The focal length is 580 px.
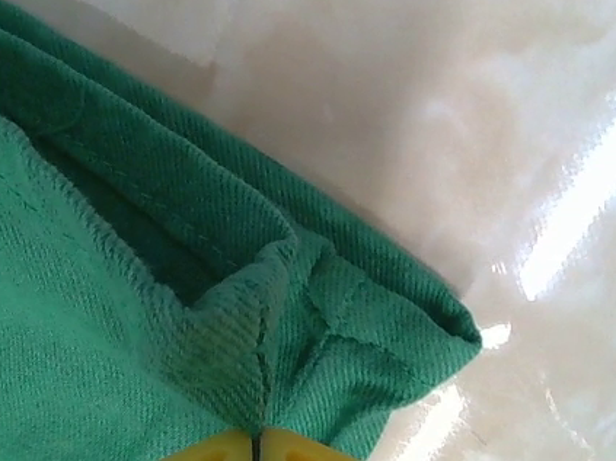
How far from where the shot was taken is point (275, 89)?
0.117 m

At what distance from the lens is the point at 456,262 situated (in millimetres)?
125

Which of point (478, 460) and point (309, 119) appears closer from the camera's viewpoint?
point (309, 119)

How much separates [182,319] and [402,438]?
7.1 cm

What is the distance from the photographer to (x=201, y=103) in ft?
0.392

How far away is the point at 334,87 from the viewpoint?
0.116 metres

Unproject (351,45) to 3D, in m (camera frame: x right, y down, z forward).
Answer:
(0.008, -0.036, 0.113)

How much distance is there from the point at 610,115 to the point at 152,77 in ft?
0.295

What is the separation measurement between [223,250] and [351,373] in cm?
3.9

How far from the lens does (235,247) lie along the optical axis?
12.1cm

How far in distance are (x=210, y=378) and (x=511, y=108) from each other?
0.249ft

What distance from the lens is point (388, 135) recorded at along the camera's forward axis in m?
0.118

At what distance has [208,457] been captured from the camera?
79 millimetres

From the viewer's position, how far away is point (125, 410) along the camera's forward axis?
0.132 m

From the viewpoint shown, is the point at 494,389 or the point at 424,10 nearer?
the point at 424,10

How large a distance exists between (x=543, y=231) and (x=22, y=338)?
119 mm

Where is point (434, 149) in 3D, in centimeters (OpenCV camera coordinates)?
(2.5, -1.6, 11.7)

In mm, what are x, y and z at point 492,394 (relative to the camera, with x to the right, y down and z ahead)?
(42, 38, 134)

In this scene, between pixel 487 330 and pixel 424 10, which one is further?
pixel 487 330

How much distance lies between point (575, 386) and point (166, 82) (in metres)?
0.111

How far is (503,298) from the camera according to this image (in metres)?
0.126
